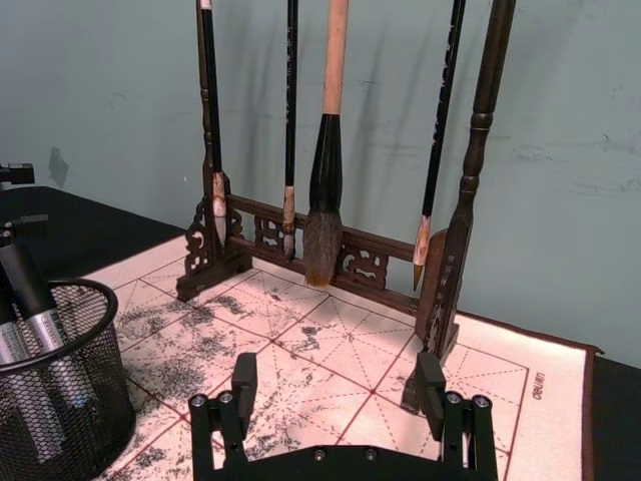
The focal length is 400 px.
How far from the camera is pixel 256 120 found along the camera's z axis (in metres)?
0.480

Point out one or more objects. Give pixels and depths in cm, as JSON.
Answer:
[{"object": "holder", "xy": [60, 402], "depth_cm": 20.8}]

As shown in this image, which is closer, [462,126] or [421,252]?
[421,252]

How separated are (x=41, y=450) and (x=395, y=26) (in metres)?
0.411

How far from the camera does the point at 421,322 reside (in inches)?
12.16

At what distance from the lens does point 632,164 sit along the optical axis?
12.14 inches

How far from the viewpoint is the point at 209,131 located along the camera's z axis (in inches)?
14.42

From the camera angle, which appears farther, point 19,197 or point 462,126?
point 19,197

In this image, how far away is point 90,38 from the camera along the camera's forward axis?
0.580 m

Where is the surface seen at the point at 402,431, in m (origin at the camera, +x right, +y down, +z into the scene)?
(0.059, 0.133, 0.273)

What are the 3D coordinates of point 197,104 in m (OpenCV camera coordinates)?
(-0.160, -0.181, 0.522)

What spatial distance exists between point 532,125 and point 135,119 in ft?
1.749

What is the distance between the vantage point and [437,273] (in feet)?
0.945

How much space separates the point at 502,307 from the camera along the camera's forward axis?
397mm

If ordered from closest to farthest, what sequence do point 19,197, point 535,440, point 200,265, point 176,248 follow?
point 535,440 < point 200,265 < point 176,248 < point 19,197

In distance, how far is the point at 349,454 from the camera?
4.08 inches

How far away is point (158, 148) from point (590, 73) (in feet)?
1.747

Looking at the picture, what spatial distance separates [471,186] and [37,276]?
28.7 cm
